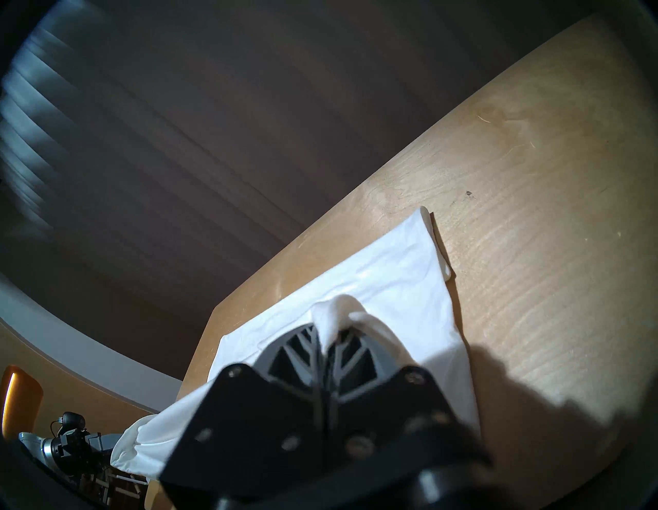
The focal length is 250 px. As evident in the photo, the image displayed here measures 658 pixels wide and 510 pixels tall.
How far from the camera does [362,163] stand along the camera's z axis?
942mm

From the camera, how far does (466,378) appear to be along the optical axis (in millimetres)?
143

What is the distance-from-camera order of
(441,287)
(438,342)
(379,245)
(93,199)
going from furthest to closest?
(93,199) > (379,245) > (441,287) > (438,342)

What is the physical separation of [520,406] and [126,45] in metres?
1.319

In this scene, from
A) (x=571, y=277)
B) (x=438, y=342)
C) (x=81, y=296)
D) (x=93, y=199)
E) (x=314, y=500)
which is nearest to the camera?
(x=314, y=500)

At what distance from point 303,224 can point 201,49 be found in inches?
31.05

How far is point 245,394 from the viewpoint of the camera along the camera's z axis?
0.067m

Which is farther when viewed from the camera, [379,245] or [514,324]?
[379,245]

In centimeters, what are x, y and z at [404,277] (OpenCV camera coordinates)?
(7.5, 2.3, 23.6)

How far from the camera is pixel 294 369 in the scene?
0.275 feet

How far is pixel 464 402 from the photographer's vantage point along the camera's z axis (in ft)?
0.442

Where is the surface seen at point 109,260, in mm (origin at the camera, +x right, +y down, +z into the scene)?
(-1604, 54, 1656)

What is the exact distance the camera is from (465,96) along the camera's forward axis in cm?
72.0

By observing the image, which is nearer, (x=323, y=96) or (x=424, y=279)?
(x=424, y=279)

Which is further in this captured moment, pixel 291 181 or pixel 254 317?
pixel 291 181

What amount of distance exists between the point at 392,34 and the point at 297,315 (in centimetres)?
80.4

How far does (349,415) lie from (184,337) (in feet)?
8.772

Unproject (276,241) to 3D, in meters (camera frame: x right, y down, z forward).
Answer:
(-0.257, -0.060, 1.304)

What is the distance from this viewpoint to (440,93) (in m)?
0.728

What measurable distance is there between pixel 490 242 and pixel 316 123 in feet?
2.686

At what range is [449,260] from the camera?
0.209 meters

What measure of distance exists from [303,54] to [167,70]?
50.3 centimetres

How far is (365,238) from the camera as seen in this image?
332mm
